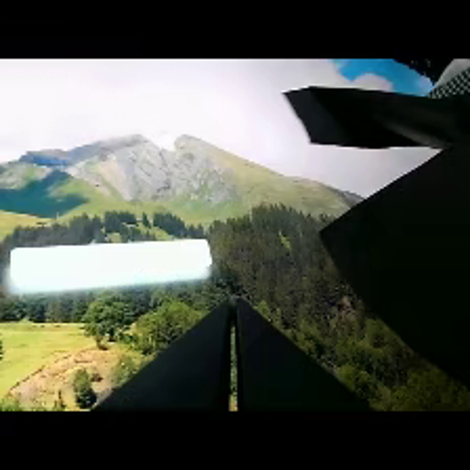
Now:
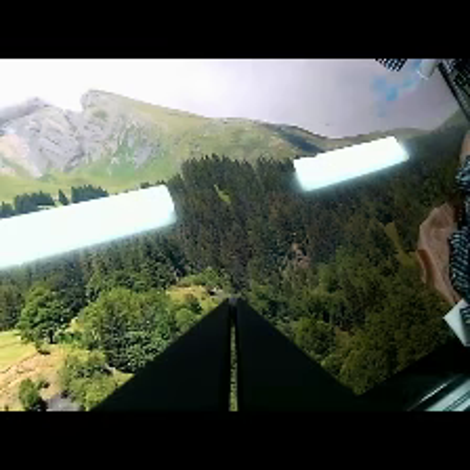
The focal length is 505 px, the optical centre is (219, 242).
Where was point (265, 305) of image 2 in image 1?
[312, 346]
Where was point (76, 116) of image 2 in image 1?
[169, 154]
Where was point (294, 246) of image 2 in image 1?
[345, 298]
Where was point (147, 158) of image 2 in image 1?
[223, 200]
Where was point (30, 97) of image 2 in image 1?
[133, 133]
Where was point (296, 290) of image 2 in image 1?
[343, 339]
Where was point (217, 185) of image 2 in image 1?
[280, 231]
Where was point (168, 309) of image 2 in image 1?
hidden
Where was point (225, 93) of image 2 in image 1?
[298, 154]
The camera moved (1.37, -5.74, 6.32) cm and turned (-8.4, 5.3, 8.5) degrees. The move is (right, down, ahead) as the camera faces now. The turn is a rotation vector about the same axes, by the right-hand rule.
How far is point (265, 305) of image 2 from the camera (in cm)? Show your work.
In image 1: (312, 346)
Lens distortion: small
Corrected for the turn = (312, 346) rotated by (8.4, -5.3, -8.5) degrees = (272, 259)
Shift in y = 259 - 305 = -46 px
Pixels from centre = 259 - 242 = 17 px
Depth = (focal length * move down - pixels from centre * move ahead) / shift = (505 * (-5.74) - 17 * 6.32) / (-46) = (-2898.7 - 107.44) / (-46) = -3006.14 / (-46) = 65.4 cm
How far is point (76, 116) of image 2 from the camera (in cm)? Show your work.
In image 1: (169, 154)
Lens distortion: small
Corrected for the turn = (169, 154) rotated by (8.4, -5.3, -8.5) degrees = (100, 86)
Shift in y = 86 - 116 = -30 px
Pixels from centre = 86 - 242 = -156 px
Depth = (focal length * move down - pixels from centre * move ahead) / shift = (505 * (-5.74) - (-156) * 6.32) / (-30) = (-2898.7 - (-985.92)) / (-30) = -1912.78 / (-30) = 63.8 cm
